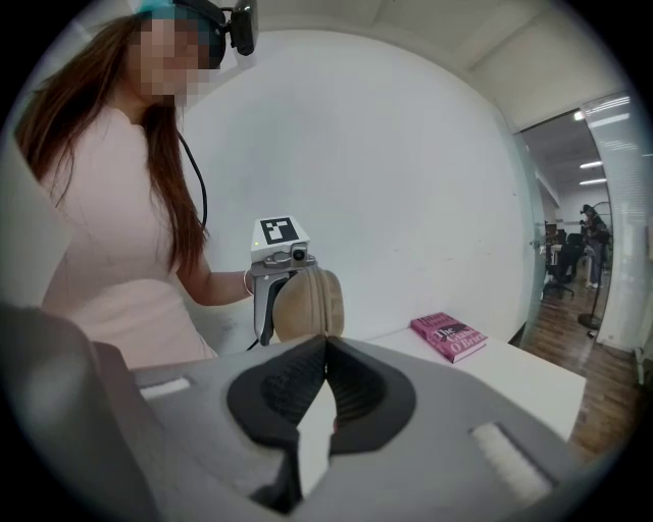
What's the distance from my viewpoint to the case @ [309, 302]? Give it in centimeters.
13.0 centimeters, roughly.

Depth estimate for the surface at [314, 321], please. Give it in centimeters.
12.5 centimeters, roughly.

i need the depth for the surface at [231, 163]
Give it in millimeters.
Maybe 431 millimeters.

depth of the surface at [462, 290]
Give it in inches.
Somewhere near 24.1 inches.

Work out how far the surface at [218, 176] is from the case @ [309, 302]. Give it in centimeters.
It comes to 56.5 centimeters.

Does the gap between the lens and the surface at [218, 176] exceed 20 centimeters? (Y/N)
Y.

